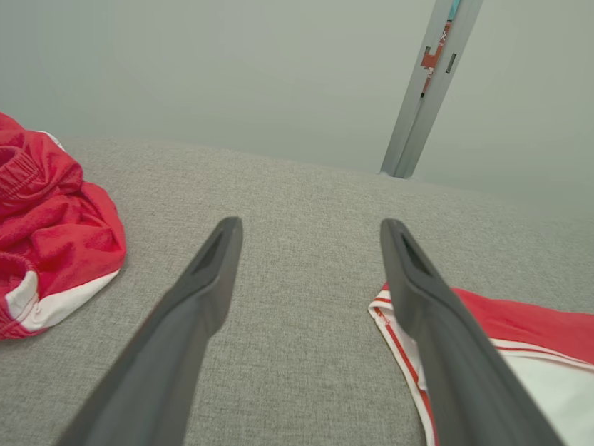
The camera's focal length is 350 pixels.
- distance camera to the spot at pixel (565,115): 68 centimeters.
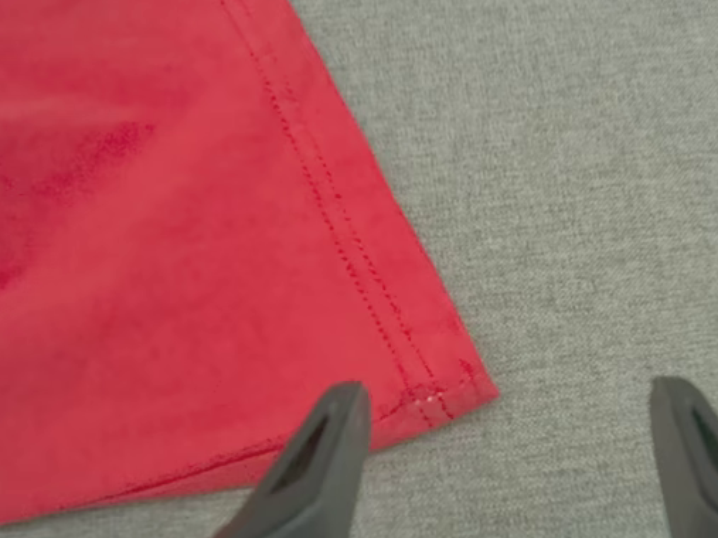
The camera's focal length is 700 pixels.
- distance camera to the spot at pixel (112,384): 16 centimeters.
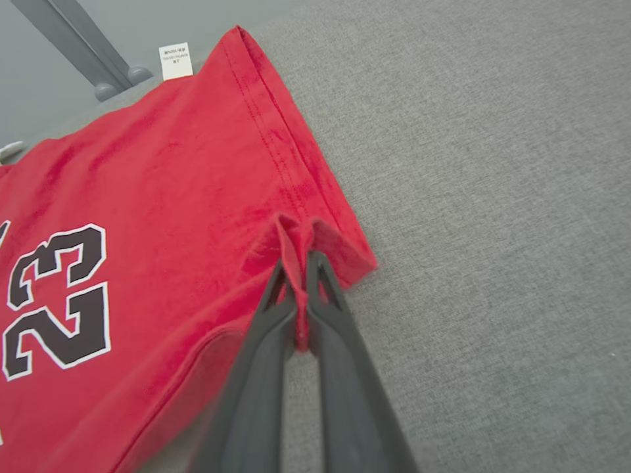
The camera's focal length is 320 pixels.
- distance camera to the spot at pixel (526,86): 20 centimeters.
